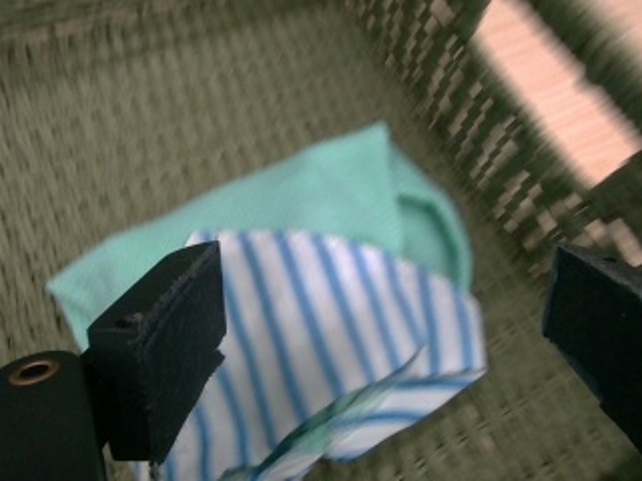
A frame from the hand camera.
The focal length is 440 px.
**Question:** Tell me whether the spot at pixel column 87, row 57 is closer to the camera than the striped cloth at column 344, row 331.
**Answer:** No

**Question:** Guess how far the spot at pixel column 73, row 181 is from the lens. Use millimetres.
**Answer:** From the viewpoint of this photo, the spot at pixel column 73, row 181 is 225 millimetres away.

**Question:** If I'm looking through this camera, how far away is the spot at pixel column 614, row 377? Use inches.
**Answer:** The estimated depth of the spot at pixel column 614, row 377 from the camera is 2.8 inches.

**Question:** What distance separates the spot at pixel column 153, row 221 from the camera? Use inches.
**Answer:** The spot at pixel column 153, row 221 sits 8.6 inches from the camera.

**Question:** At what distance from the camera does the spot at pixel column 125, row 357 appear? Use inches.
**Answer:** Relative to the camera, the spot at pixel column 125, row 357 sits at a depth of 2.5 inches.

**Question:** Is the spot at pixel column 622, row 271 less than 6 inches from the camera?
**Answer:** Yes

